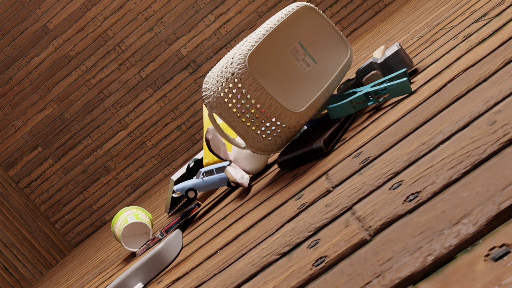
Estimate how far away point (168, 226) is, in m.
0.710
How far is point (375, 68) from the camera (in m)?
0.685
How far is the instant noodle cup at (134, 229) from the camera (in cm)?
86.0
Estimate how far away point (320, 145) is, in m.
0.554
